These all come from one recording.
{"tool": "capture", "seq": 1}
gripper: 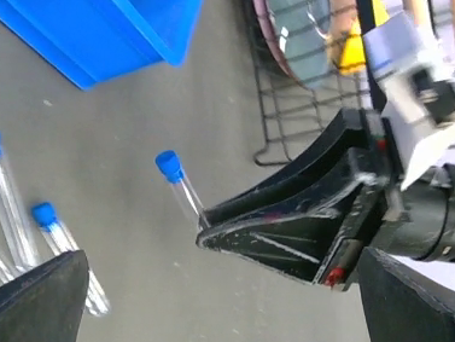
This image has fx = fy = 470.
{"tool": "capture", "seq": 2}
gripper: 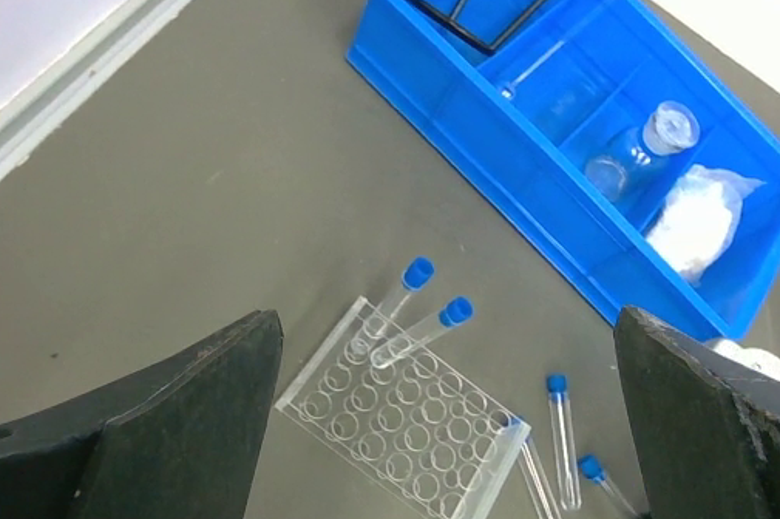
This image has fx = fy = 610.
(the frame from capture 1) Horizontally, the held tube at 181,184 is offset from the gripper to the left.
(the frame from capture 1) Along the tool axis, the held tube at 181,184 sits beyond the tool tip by 4 inches.
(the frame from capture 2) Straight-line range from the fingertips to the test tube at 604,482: 12 inches.
